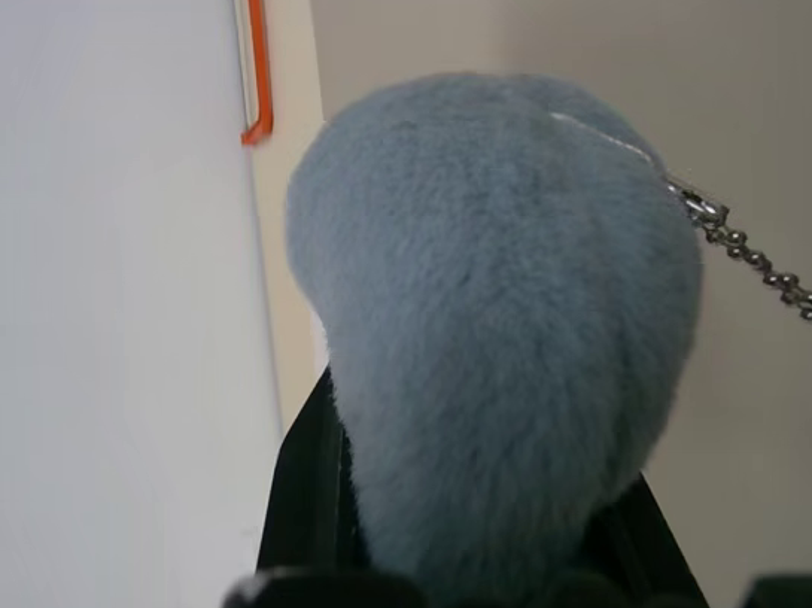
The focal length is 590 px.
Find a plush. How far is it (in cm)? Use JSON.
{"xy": [495, 251], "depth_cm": 5.7}
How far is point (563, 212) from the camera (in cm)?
6.0
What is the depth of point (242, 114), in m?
0.556
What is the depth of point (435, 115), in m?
0.064
